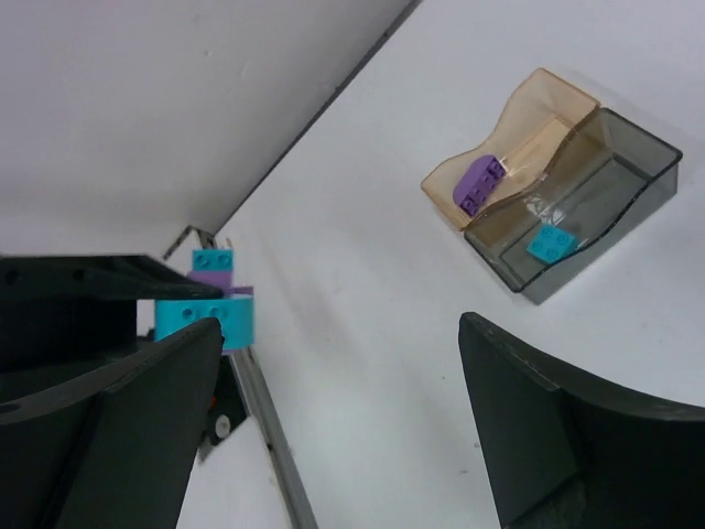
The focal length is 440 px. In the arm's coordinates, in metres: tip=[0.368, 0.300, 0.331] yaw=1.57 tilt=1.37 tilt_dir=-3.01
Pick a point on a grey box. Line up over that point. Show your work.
Grey box: at (619, 175)
Going straight down, the gripper lands at: (544, 416)
Error right in the picture ~ 0.108 m
Error up in the picture ~ 0.201 m
Picture right, in the arm's axes = (cos(yaw), sin(yaw)) = (cos(1.57), sin(1.57)) = (0.001, 1.000)
Picture up, in the arm's axes = (-sin(yaw), cos(yaw)) = (-1.000, 0.001)
Move = error right * picture right + error up * picture up = 0.108 * (0.001, 1.000) + 0.201 * (-1.000, 0.001) = (-0.201, 0.108) m
Target = tip + move = (0.368, 0.300) + (-0.201, 0.108) = (0.167, 0.408) m
Length of the move = sqrt((-0.201)**2 + 0.108**2) = 0.228 m
Lined up before the move (within 0.02 m)? 0.228 >= 0.02, so no
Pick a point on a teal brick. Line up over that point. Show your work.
Teal brick: at (551, 246)
Going straight down, the gripper lands at: (544, 416)
Error right in the picture ~ 0.039 m
Error up in the picture ~ 0.143 m
Picture right, in the arm's axes = (cos(yaw), sin(yaw)) = (cos(1.57), sin(1.57)) = (0.001, 1.000)
Picture up, in the arm's axes = (-sin(yaw), cos(yaw)) = (-1.000, 0.001)
Move = error right * picture right + error up * picture up = 0.039 * (0.001, 1.000) + 0.143 * (-1.000, 0.001) = (-0.143, 0.039) m
Target = tip + move = (0.368, 0.300) + (-0.143, 0.039) = (0.225, 0.339) m
Length of the move = sqrt((-0.143)**2 + 0.039**2) = 0.148 m
Lined up before the move (within 0.02 m)? 0.148 >= 0.02, so no
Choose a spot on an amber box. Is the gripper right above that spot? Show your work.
Amber box: at (531, 108)
Going straight down, the gripper lands at: (544, 416)
Error right in the picture ~ 0.053 m (measured parallel to the ground, though from here the point appears left of the landing spot)
Error up in the picture ~ 0.290 m
Picture right, in the arm's axes = (cos(yaw), sin(yaw)) = (cos(1.57), sin(1.57)) = (0.001, 1.000)
Picture up, in the arm's axes = (-sin(yaw), cos(yaw)) = (-1.000, 0.001)
Move = error right * picture right + error up * picture up = 0.053 * (0.001, 1.000) + 0.290 * (-1.000, 0.001) = (-0.290, 0.053) m
Target = tip + move = (0.368, 0.300) + (-0.290, 0.053) = (0.078, 0.353) m
Length of the move = sqrt((-0.290)**2 + 0.053**2) = 0.295 m
Lined up (within 0.02 m)? 0.295 >= 0.02, so no
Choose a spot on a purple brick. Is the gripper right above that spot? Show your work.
Purple brick: at (481, 183)
Going straight down, the gripper lands at: (544, 416)
Error right in the picture ~ -0.011 m
Error up in the picture ~ 0.229 m
Picture right, in the arm's axes = (cos(yaw), sin(yaw)) = (cos(1.57), sin(1.57)) = (0.001, 1.000)
Picture up, in the arm's axes = (-sin(yaw), cos(yaw)) = (-1.000, 0.001)
Move = error right * picture right + error up * picture up = -0.011 * (0.001, 1.000) + 0.229 * (-1.000, 0.001) = (-0.229, -0.011) m
Target = tip + move = (0.368, 0.300) + (-0.229, -0.011) = (0.139, 0.289) m
Length of the move = sqrt((-0.229)**2 + (-0.011)**2) = 0.229 m
Lined up (within 0.02 m)? 0.229 >= 0.02, so no
